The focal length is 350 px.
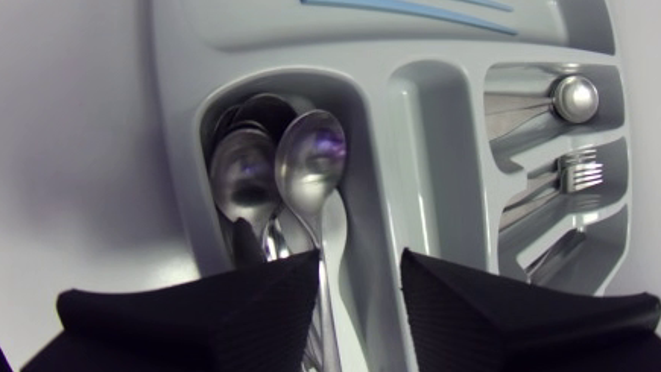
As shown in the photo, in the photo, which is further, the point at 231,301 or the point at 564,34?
the point at 564,34

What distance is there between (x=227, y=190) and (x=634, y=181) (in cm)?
59.6

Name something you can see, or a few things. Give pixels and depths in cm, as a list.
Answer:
- fork (584, 173): 25.6 cm
- grey drawer tray (196, 49): 9.5 cm

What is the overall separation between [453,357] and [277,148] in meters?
0.082

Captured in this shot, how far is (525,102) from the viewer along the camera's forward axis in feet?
0.721

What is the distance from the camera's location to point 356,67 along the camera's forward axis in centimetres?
11.3

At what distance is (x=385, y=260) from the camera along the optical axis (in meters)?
0.132

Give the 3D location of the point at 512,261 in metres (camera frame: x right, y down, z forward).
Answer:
(0.110, 0.048, 0.187)

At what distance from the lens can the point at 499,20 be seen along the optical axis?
20.9 centimetres

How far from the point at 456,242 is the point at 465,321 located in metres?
0.110

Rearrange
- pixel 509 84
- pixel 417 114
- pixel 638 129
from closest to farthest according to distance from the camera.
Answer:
pixel 417 114 < pixel 509 84 < pixel 638 129

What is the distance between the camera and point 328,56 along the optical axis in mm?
109

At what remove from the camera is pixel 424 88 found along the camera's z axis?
0.148 m

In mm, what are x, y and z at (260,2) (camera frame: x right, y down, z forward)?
(-32, -79, 133)

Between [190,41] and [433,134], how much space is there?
112mm

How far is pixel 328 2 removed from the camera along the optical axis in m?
0.144

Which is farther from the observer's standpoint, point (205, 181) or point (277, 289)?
point (205, 181)

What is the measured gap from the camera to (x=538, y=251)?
0.207 m
